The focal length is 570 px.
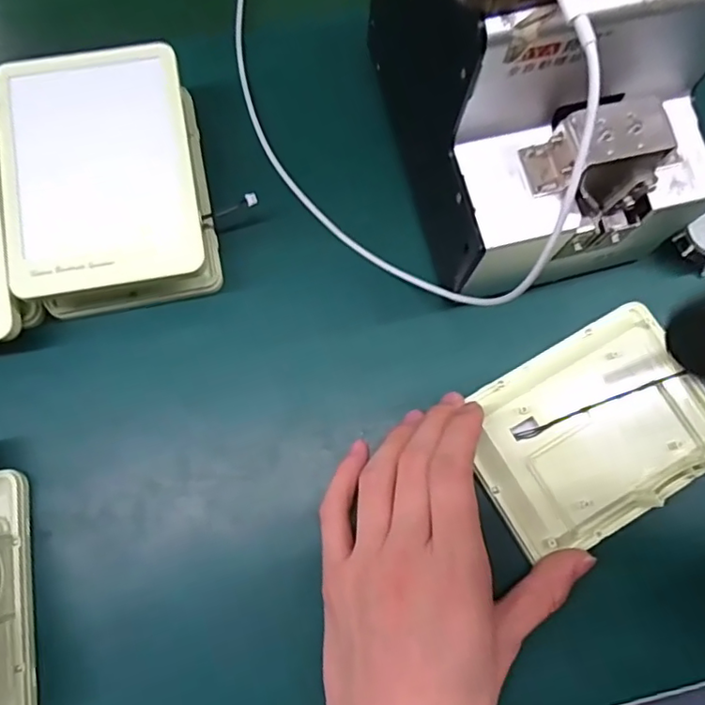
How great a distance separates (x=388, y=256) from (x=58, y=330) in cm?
19.5

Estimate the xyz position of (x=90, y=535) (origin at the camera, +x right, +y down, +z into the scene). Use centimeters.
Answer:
(-13.8, 9.7, 29.6)

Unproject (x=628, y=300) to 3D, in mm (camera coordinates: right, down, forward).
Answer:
(163, -30, 339)

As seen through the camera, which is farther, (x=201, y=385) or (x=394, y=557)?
(x=201, y=385)

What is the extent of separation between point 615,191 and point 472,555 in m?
0.180

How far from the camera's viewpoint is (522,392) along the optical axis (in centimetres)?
31.3

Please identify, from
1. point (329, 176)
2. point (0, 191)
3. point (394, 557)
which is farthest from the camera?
point (329, 176)

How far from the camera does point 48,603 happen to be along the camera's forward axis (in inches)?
11.48

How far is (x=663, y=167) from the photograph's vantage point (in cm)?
27.9

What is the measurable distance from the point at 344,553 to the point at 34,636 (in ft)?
0.534

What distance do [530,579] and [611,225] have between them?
17.8 cm

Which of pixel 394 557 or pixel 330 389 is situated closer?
pixel 394 557

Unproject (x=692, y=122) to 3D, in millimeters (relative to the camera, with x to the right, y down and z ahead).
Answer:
(165, -112, 284)

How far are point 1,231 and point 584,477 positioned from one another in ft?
1.090

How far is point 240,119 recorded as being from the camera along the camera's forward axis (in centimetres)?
36.1

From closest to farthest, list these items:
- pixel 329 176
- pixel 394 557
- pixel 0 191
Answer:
1. pixel 394 557
2. pixel 0 191
3. pixel 329 176

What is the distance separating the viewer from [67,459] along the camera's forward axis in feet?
1.014

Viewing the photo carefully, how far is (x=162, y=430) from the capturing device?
315 mm

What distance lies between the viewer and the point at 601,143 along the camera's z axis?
0.253 m

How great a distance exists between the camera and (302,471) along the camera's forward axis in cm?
31.1

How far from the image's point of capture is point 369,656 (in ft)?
0.825

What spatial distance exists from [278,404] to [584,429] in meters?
0.167

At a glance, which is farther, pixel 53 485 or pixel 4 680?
pixel 53 485
